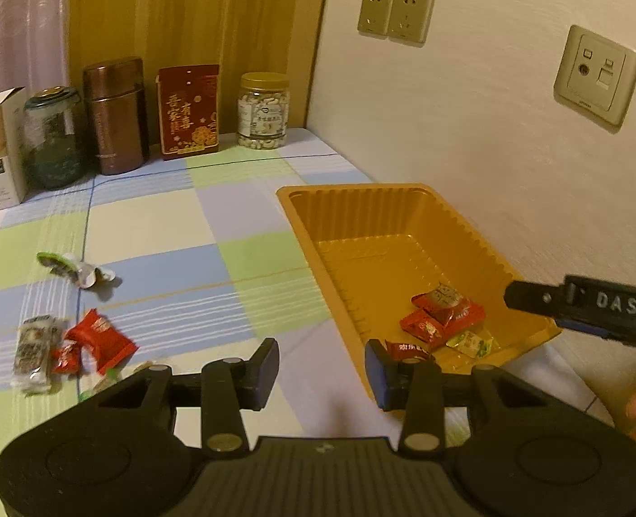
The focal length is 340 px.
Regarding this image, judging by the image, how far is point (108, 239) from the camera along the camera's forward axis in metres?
0.371

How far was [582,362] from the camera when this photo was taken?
11.06 inches

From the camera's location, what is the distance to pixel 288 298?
1.101ft

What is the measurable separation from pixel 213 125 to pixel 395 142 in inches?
12.35

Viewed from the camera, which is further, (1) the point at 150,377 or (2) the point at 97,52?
(2) the point at 97,52

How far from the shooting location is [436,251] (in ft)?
1.340

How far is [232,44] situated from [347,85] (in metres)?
0.237

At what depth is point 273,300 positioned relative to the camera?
33.1 centimetres

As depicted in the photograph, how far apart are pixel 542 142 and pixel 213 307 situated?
0.385 m

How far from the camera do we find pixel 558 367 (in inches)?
11.55

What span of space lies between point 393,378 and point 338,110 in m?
0.616

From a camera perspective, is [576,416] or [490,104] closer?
[576,416]

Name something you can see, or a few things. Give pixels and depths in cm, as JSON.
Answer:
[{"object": "nut jar", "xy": [262, 111], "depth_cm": 56.4}, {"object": "red snack", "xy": [99, 338], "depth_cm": 23.9}, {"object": "brown canister", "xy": [115, 113], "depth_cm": 43.9}, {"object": "checked tablecloth", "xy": [174, 230], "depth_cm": 39.9}, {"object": "wood-grain panel", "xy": [188, 23], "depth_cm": 47.4}]

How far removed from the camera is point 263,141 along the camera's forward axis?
1.973ft

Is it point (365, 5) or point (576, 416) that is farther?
point (365, 5)

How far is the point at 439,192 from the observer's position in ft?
1.464

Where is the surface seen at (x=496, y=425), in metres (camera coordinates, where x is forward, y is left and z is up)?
(0.060, -0.039, -0.036)

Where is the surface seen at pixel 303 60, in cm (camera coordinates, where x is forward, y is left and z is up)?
(63.0, 3.2, 42.0)
